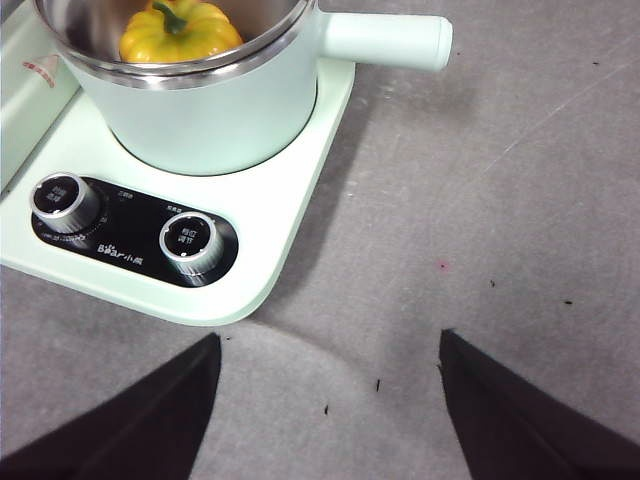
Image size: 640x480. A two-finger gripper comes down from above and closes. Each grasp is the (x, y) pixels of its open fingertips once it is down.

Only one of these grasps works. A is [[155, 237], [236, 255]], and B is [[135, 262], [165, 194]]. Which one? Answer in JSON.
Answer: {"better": "A", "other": "misses"}

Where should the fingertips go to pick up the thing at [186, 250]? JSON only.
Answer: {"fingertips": [[132, 239], [257, 256]]}

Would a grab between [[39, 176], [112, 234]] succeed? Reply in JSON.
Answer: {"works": true}

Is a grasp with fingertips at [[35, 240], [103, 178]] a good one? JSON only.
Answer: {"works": true}

